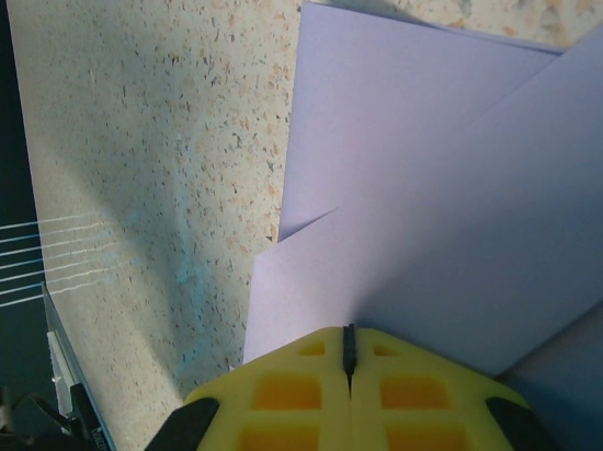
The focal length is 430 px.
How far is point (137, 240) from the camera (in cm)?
21.7
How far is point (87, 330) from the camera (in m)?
0.375
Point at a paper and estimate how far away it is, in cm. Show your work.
Location: (501, 234)
Endpoints: (441, 122), (578, 314)
Apparent size = √((578 − 441)² + (314 − 122)²) = 236 px
Physical size ≈ 3.6 cm
Distance from the camera = focal length × physical size ÷ apparent size = 430 × 3.6 ÷ 236 = 6.6 cm
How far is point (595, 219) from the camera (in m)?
0.057
